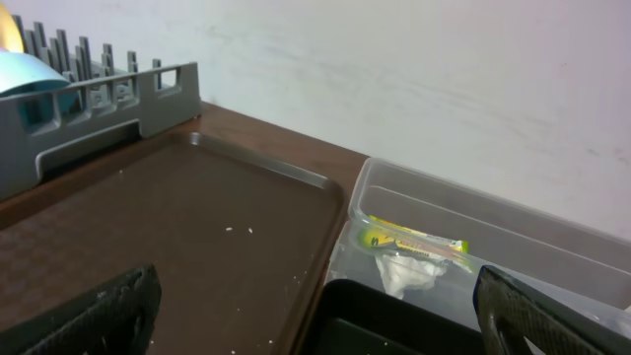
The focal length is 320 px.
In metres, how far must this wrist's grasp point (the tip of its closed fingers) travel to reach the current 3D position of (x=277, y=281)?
0.226

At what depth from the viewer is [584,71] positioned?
18.36 inches

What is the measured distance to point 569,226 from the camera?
333mm

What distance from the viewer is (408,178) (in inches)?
13.87

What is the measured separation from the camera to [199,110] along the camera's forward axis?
0.600 meters

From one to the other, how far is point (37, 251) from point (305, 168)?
342 mm

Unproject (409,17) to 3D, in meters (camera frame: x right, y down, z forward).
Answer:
(0.155, -0.253, 0.506)

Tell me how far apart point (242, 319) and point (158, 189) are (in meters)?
0.207

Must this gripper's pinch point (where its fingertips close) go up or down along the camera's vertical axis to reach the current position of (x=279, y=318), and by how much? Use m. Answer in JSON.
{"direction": "down", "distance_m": 0.088}

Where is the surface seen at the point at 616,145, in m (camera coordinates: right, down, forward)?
(0.470, -0.048, 0.490)

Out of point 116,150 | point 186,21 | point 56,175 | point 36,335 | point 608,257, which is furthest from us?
point 186,21

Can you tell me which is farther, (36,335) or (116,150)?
(116,150)

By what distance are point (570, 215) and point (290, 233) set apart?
507mm

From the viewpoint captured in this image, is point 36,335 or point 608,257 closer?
point 36,335

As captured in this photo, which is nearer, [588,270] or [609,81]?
[588,270]

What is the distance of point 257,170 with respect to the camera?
0.478 metres

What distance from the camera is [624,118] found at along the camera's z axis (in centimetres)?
47.5

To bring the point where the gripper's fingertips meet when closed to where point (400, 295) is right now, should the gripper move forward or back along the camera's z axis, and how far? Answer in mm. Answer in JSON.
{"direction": "forward", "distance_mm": 188}

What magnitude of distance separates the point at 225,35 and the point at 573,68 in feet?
1.896

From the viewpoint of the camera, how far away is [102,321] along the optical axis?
7.1 centimetres

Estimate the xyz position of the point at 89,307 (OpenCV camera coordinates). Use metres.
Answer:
(-0.050, 0.029, 0.071)

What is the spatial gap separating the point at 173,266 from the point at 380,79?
0.438 metres

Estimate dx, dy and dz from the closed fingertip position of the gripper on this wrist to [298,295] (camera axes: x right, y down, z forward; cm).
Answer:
(-1.3, 7.7, 20.5)

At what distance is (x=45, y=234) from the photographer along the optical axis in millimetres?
299

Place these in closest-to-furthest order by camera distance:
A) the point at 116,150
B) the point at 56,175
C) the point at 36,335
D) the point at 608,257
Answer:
the point at 36,335 → the point at 608,257 → the point at 56,175 → the point at 116,150

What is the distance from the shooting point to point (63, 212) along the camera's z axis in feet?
1.068

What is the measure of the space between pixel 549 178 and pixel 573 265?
0.248 metres
